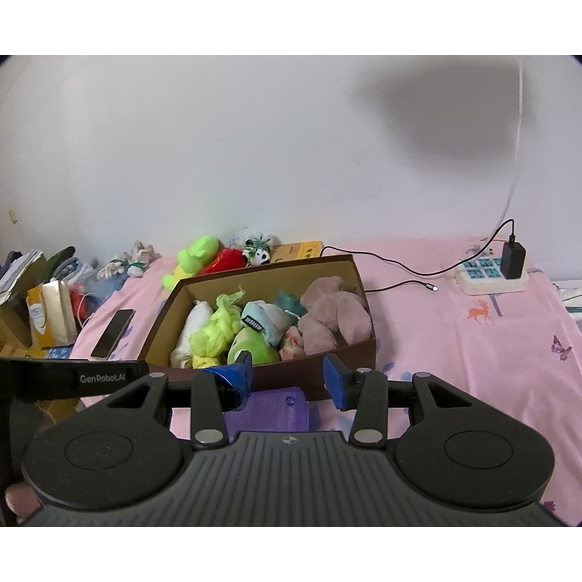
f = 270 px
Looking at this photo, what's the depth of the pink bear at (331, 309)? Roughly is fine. About 35 cm
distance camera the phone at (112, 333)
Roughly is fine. About 58 cm
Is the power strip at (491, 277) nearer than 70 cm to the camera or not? Yes
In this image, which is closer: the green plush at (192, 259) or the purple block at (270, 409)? The purple block
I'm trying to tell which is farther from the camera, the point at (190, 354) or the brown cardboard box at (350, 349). The point at (190, 354)
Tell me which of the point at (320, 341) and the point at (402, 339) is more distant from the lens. The point at (402, 339)
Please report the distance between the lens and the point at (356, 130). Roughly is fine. About 51 cm
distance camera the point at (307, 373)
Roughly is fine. About 30 cm
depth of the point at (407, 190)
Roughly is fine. About 57 cm
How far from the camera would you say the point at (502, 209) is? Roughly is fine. About 53 cm
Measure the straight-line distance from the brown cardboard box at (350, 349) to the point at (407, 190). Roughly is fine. About 47 cm
